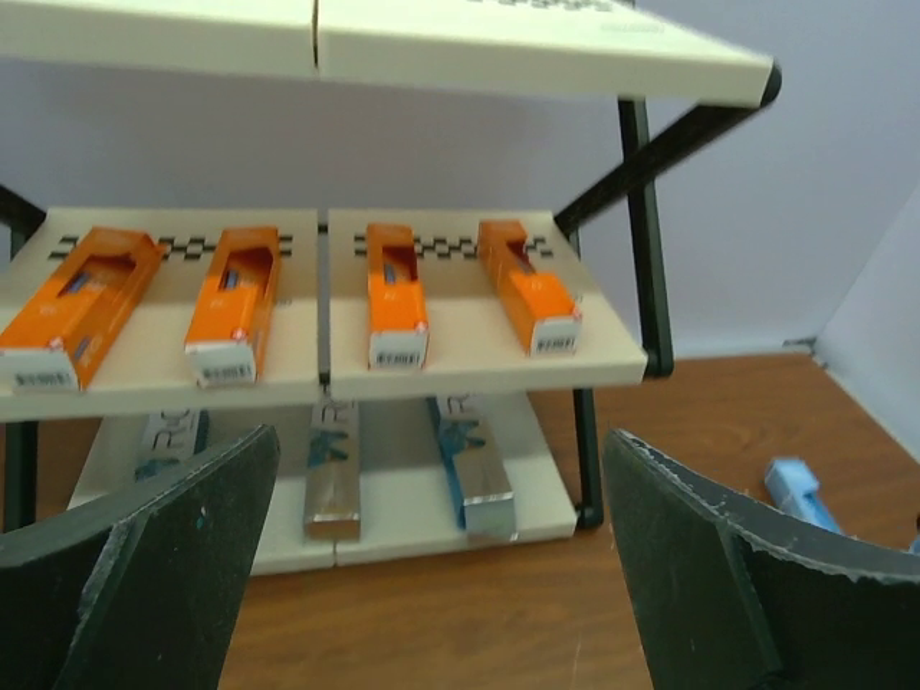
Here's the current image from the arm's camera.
Input: What horizontal direction, left or right, takes the orange toothpaste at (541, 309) to the box at (55, 344) in this picture? Format: JSON
Output: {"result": "left"}
Input: Determine whether a 70 mm forward translation of the gripper moves the fingertips beyond the point level with the box at (55, 344). Format: JSON
Output: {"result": false}
